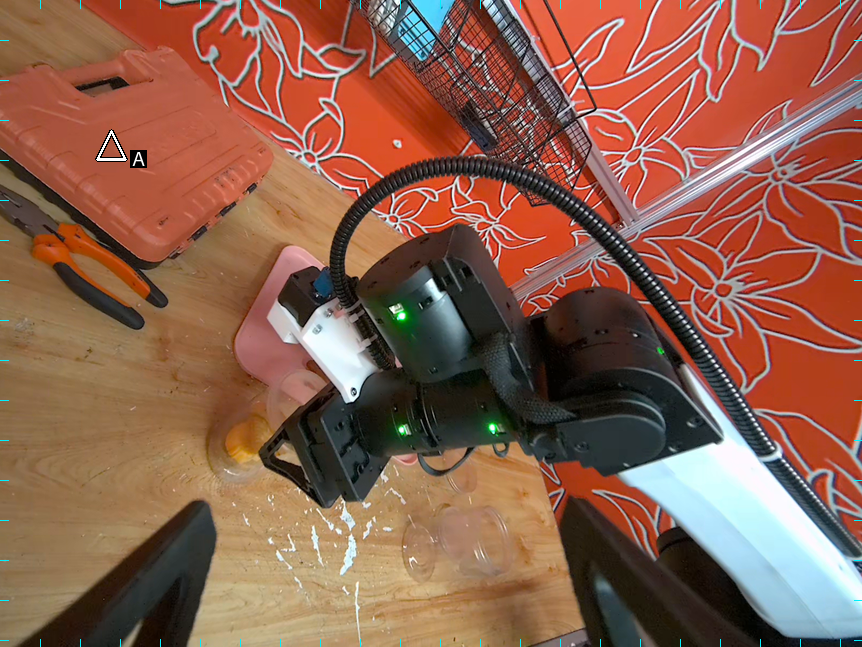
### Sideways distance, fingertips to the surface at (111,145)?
Around 269 mm left.

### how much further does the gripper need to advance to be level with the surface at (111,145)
326 mm ahead.

